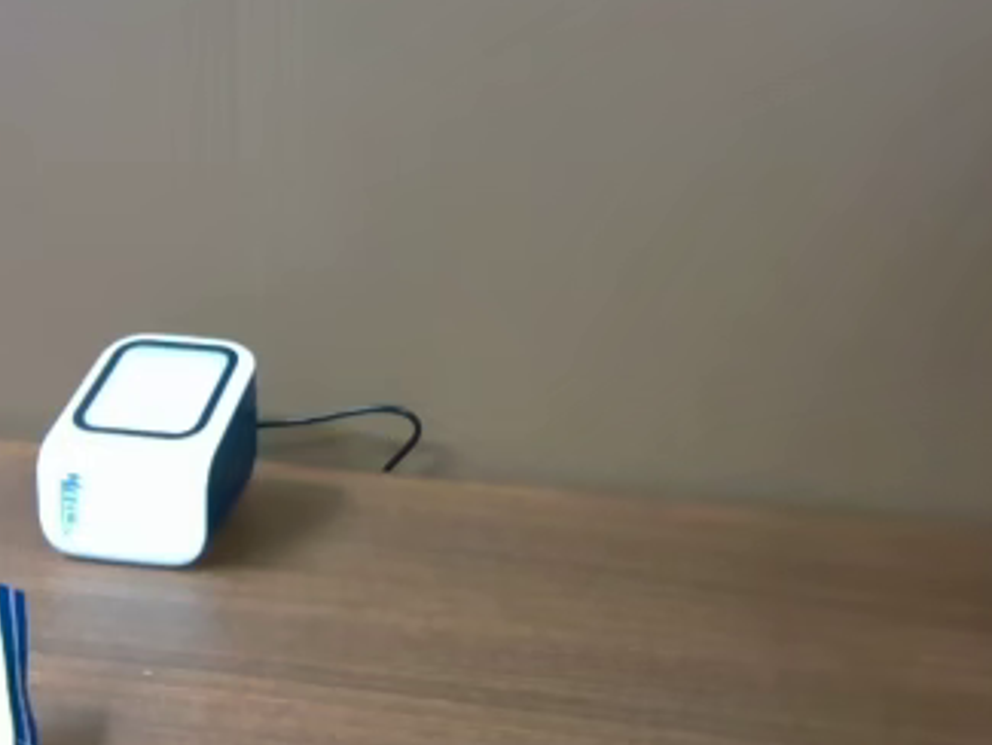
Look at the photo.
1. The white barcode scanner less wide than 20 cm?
yes
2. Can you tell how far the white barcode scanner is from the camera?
around 50.2 cm
